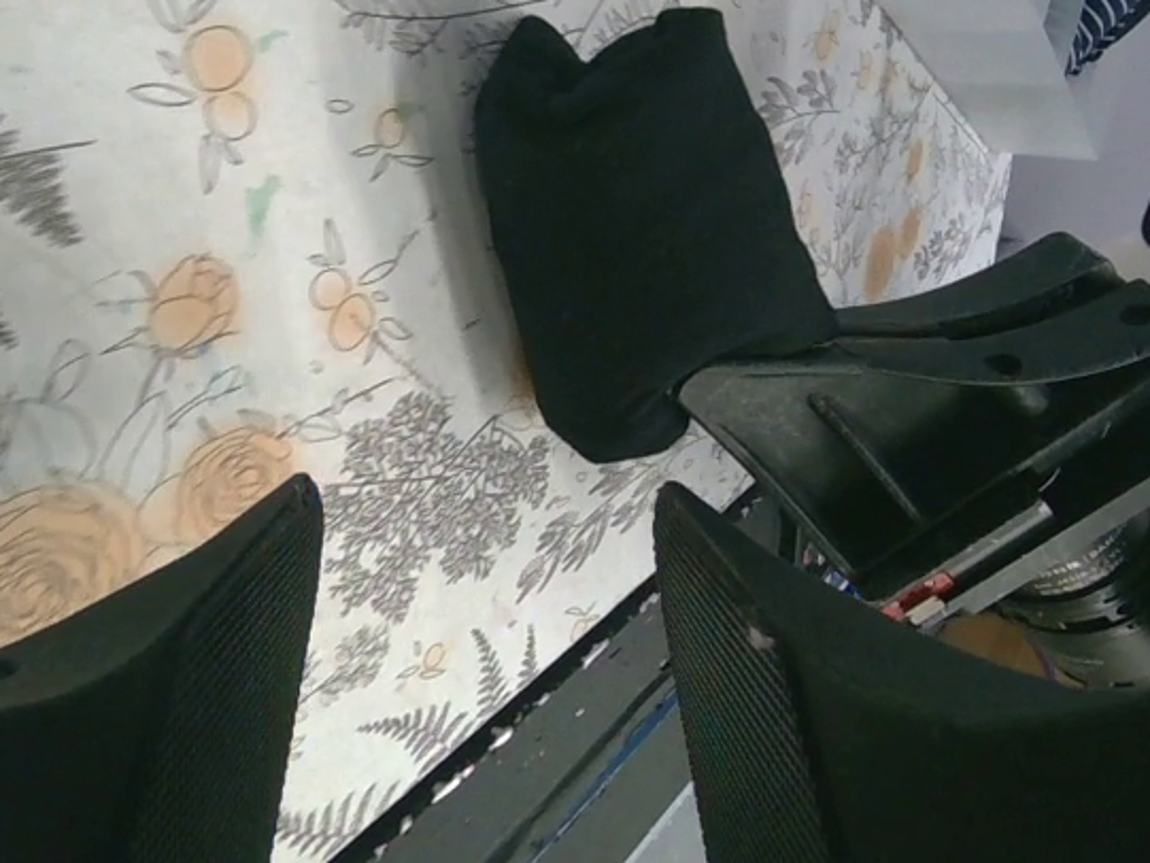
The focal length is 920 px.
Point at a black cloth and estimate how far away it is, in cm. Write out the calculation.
Location: (647, 243)
Edges: (503, 267), (779, 167)
Apparent span = √((779 − 503)² + (267 − 167)²) = 294 px
True span ≈ 6.5 cm
Depth = focal length × true span / apparent span = 920 × 6.5 / 294 = 20.3 cm
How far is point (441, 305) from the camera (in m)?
0.22
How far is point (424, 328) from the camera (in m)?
0.22
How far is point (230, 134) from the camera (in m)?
0.17
